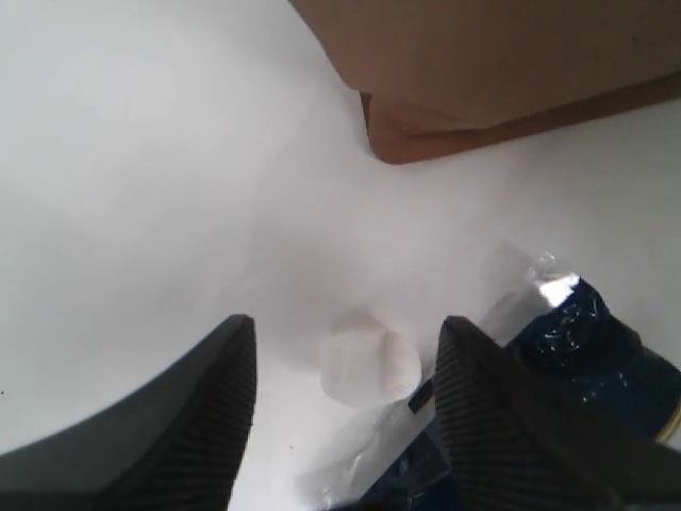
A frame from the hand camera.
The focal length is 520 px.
In the gripper's forward direction, the gap from the tips to the blue packet at 597,351 measures 0.012 m.
The horizontal offset in the image from the tool tip to the blue packet at 597,351 is 0.063 m right.
